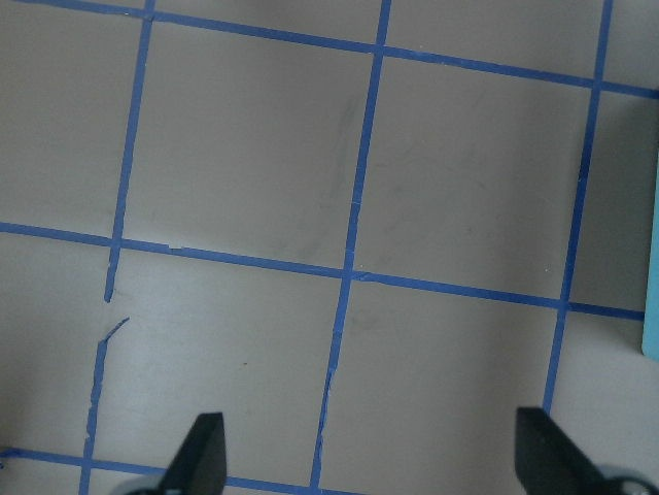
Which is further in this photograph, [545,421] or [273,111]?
[273,111]

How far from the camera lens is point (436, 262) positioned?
51.4 centimetres

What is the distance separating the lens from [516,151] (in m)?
0.512

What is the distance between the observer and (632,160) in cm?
51.6

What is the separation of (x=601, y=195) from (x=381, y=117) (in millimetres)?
254

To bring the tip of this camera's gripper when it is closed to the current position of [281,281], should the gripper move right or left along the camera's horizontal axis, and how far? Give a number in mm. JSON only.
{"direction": "left", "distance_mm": 69}

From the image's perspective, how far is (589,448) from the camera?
527mm

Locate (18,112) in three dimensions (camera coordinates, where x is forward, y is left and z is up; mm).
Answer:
(496, 333, 138)

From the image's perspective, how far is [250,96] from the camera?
50.2 centimetres

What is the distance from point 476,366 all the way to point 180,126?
0.409 meters

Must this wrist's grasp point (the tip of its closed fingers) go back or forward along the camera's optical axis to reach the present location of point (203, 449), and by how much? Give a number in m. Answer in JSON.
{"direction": "back", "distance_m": 0.038}

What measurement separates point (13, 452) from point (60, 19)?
46.3 cm

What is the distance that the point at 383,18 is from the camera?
0.503m

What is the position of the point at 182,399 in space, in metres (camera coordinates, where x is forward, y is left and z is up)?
(0.513, 0.165, -0.167)

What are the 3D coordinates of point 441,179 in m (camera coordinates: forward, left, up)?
(0.511, -0.113, 0.069)

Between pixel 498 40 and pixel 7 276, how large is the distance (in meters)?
0.580

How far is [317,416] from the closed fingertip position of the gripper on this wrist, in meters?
0.381

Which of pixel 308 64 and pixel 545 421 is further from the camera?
pixel 308 64

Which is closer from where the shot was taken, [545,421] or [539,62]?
[545,421]

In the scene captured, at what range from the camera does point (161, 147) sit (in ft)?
1.646

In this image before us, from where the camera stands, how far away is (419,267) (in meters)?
0.514

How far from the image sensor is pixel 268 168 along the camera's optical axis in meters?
0.506

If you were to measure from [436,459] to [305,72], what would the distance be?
44.1cm

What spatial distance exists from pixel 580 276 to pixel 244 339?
1.218 feet

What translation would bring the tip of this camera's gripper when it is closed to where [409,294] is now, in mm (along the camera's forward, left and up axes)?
(355, -69, 6)
